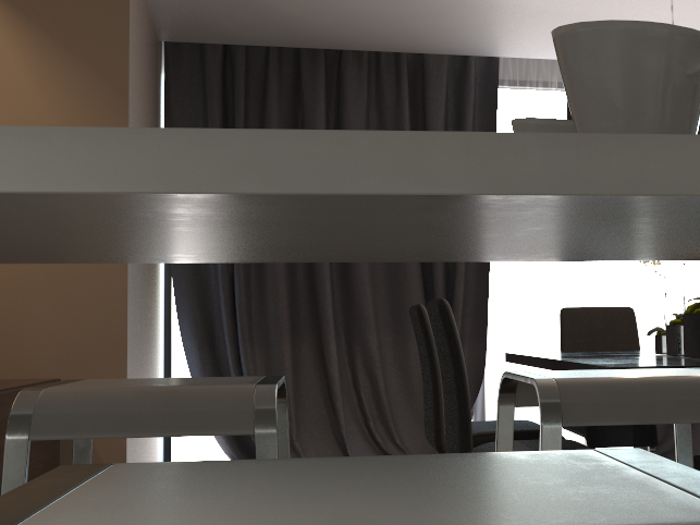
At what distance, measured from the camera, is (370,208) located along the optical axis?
2.22ft

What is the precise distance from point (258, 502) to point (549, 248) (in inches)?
26.5

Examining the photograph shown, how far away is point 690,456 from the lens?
1.64 metres

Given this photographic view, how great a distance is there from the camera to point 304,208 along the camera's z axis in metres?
0.68

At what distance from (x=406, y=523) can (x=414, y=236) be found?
0.54 meters

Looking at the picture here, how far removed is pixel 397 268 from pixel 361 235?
4977 millimetres

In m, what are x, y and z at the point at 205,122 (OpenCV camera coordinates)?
(-0.85, -0.83, 5.82)

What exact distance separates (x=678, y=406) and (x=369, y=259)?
501 mm

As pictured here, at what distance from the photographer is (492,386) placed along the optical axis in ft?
19.8

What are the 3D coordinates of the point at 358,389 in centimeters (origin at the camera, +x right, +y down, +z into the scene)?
(6, 76, 574)

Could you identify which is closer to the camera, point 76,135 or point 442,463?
point 442,463

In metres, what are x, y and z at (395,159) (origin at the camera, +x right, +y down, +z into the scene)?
(0.03, -0.07, 0.61)

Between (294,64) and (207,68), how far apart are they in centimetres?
52

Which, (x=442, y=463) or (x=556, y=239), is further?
(x=556, y=239)

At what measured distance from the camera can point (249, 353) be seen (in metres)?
5.60

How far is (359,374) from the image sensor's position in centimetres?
575

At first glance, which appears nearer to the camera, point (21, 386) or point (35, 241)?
point (35, 241)

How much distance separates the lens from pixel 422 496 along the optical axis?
424 millimetres

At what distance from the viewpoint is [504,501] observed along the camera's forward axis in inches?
15.9

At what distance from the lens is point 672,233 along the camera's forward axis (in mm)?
864

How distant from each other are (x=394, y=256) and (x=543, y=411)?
0.35 m

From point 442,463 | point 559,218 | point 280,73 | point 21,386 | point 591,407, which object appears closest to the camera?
point 442,463

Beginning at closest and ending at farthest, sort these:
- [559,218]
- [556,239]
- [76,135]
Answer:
[76,135], [559,218], [556,239]
